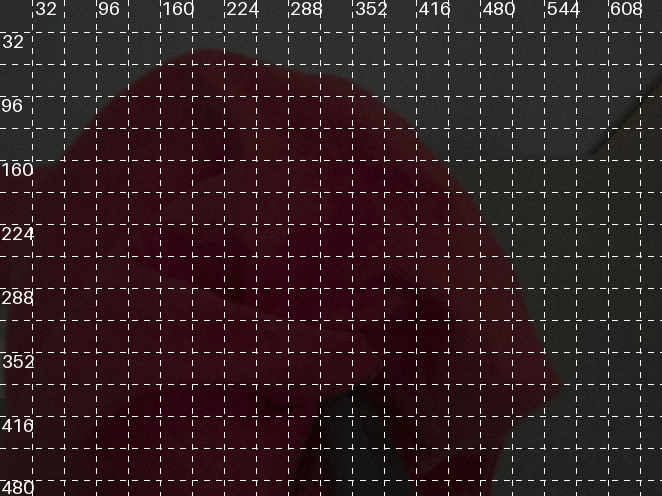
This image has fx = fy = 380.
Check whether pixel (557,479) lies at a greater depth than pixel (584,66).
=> No.
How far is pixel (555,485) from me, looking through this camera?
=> About 8.2 in.
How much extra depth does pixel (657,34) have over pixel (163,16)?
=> About 15.9 in.
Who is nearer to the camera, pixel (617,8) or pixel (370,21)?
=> Pixel (370,21).
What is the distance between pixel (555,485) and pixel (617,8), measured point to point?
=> About 34.0 in.
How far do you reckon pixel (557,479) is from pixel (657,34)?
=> About 39.6 in.
